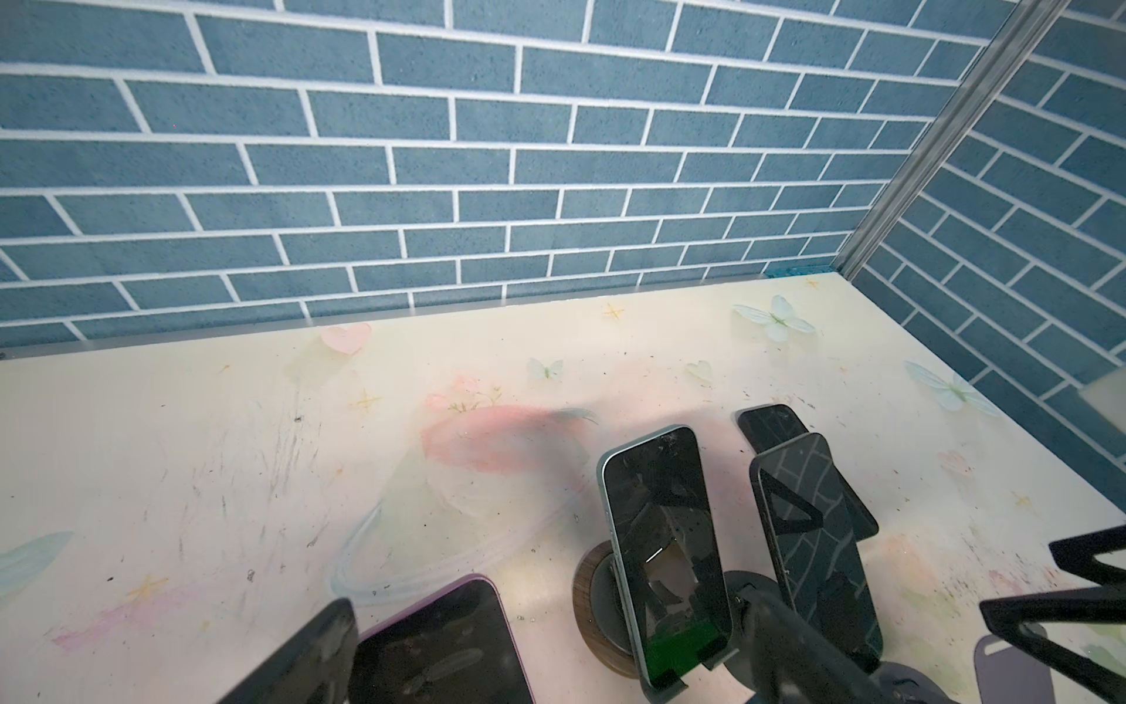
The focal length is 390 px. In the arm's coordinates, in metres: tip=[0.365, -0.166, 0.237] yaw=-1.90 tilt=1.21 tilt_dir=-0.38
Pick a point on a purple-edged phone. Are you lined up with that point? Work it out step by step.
Purple-edged phone: pixel (440, 653)
Going straight down, the gripper lands at: (506, 693)
Offset right in the picture ≈ -0.031 m
Offset up in the picture ≈ 0.011 m
Picture right, in the arm's axes = (cos(yaw), sin(yaw)) = (cos(-1.90), sin(-1.90)) = (-0.323, -0.946)
Picture up, in the arm's axes = (-sin(yaw), cos(yaw)) = (0.946, -0.323)
Move = offset right × picture right + offset up × picture up = -0.031 × (-0.323, -0.946) + 0.011 × (0.946, -0.323) = (0.020, 0.026) m
Goal = tip + move = (0.365, -0.166) + (0.020, 0.026) = (0.385, -0.140) m
Distance to move = √(0.020² + 0.026²) = 0.033 m
Lined up (within 0.02 m)? 0.033 ≥ 0.02, so no
